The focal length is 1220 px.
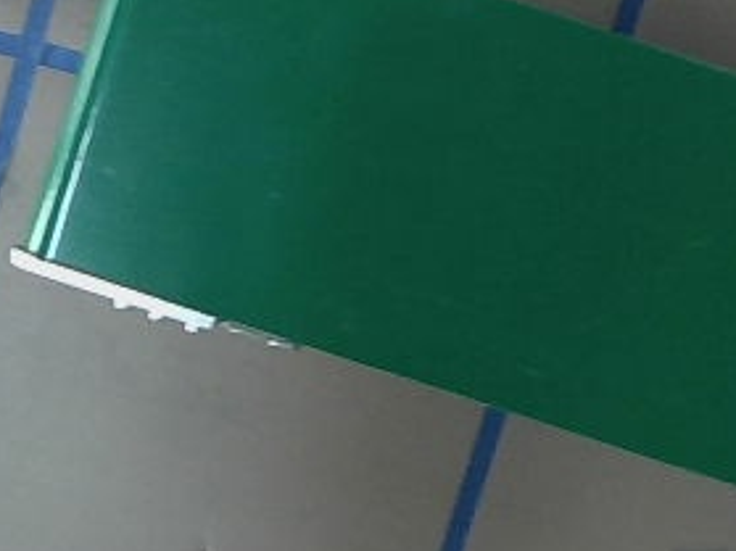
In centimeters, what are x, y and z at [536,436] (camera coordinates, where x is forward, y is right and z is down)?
(56.0, 7.2, 6.9)

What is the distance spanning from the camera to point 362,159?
0.460 meters

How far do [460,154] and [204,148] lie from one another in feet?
0.314

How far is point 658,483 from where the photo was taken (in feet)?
1.871

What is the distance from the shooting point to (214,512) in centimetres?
54.9

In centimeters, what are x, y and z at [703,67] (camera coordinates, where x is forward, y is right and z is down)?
(46.8, 12.3, -7.8)

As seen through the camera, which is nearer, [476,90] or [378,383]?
[476,90]

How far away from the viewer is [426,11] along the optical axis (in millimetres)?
453

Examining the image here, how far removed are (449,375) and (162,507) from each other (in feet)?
0.505

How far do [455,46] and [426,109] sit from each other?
0.085 feet

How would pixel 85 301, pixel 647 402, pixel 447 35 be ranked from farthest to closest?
pixel 85 301, pixel 647 402, pixel 447 35

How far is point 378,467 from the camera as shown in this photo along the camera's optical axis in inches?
21.82

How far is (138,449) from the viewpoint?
21.25 inches

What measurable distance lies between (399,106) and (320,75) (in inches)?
1.25

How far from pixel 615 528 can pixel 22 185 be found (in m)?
0.300

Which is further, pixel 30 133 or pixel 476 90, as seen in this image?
pixel 30 133

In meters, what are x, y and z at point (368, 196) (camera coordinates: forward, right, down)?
(0.462, 0.000, -0.030)

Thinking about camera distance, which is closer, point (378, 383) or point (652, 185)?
point (652, 185)

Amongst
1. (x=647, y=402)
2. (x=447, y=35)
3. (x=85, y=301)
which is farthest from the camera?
(x=85, y=301)

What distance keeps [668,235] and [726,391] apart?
6.3cm

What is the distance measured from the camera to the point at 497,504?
56.3 centimetres

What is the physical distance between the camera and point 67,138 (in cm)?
44.7

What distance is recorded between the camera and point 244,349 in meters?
0.538
